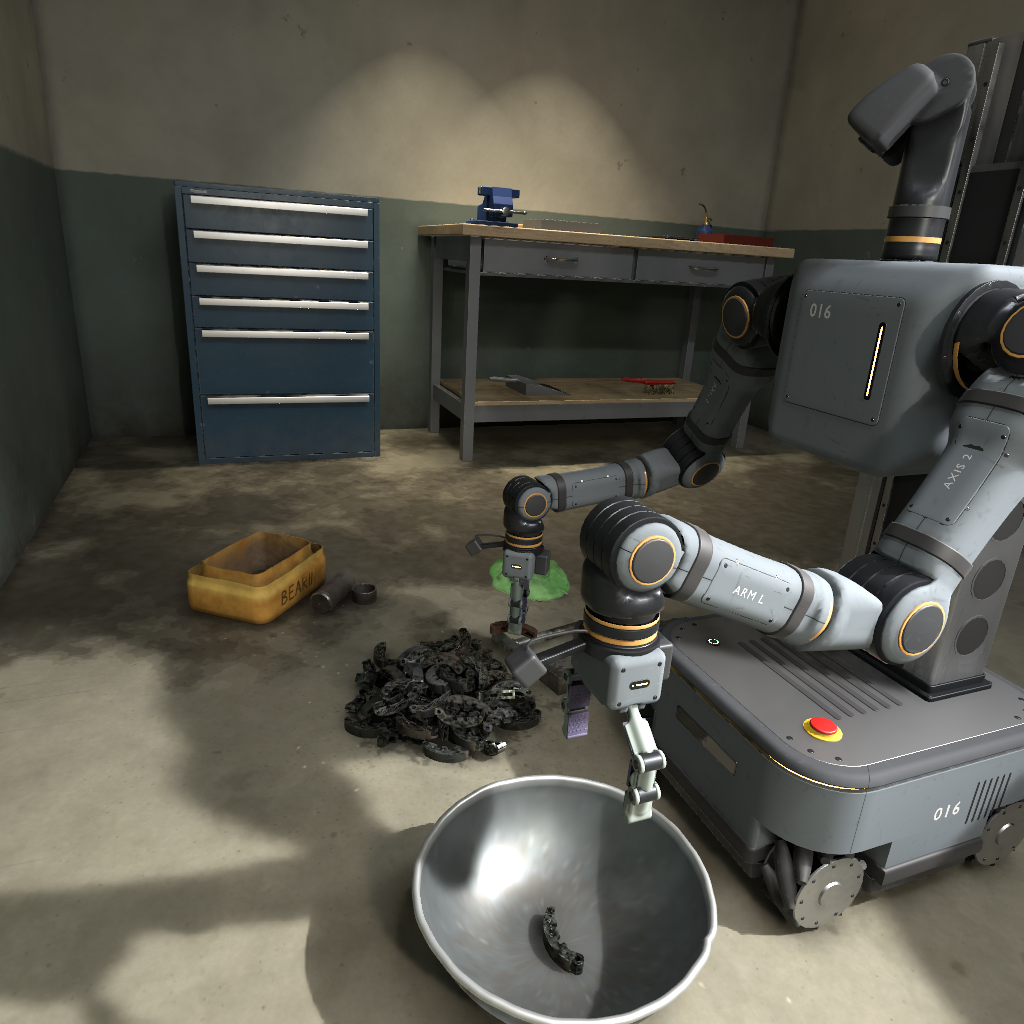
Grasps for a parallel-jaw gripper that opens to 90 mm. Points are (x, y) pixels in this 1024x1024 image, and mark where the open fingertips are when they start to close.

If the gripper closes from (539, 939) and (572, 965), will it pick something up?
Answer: No

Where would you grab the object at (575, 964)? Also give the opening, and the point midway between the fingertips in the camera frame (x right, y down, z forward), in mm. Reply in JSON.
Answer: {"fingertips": [[543, 964], [565, 934]], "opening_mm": 51, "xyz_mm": [52, 534, 877]}

